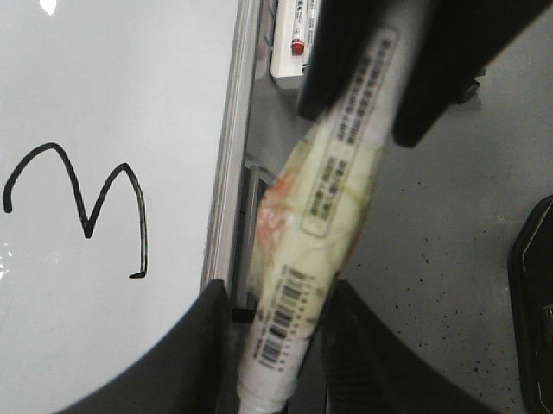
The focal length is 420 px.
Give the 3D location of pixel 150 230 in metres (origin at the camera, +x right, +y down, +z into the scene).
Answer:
(-0.077, 0.025, 0.260)

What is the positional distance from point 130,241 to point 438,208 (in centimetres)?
95.7

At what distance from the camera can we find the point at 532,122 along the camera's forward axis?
3.477 feet

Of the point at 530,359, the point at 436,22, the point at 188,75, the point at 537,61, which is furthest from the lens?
the point at 537,61

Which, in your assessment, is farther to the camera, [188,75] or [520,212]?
[520,212]

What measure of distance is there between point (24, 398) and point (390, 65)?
0.749 ft

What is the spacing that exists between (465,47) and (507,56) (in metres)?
1.25

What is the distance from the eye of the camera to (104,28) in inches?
10.44

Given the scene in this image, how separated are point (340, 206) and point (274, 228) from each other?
0.059ft

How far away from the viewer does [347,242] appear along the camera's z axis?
0.09 metres

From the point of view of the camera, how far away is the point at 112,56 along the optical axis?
26.5 centimetres

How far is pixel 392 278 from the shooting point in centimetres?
105.0

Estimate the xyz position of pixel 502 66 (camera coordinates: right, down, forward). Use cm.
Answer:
(59.4, -32.4, 113.4)

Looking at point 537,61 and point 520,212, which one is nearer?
point 520,212

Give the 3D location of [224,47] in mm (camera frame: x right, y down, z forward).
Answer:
(-39, -106, 316)

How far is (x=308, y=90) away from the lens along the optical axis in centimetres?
8.6

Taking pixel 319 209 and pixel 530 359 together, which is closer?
pixel 319 209

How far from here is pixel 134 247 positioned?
0.827 ft

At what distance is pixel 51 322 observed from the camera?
0.22 metres

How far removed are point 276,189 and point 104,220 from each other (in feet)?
0.57

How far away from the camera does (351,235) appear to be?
0.306ft

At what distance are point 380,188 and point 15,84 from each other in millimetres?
1002

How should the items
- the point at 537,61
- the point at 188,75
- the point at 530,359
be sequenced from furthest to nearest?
the point at 537,61, the point at 530,359, the point at 188,75
